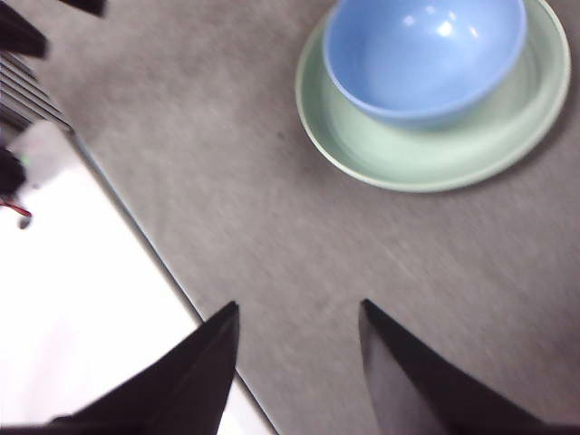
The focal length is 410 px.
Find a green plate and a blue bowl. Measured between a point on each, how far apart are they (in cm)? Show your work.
Green plate: at (458, 156), depth ≈ 30.1 cm
Blue bowl: at (413, 62), depth ≈ 33.8 cm
Offset in the image plane ≈ 8.5 cm
Depth offset = 33.8 - 30.1 = 3.7 cm
Straight-line distance = sqrt(offset in the image plane^2 + depth offset^2) = sqrt(8.5^2 + 3.7^2) = 9.3 cm
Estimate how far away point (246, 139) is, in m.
0.38
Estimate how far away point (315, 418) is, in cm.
28.4
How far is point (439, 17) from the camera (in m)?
0.33
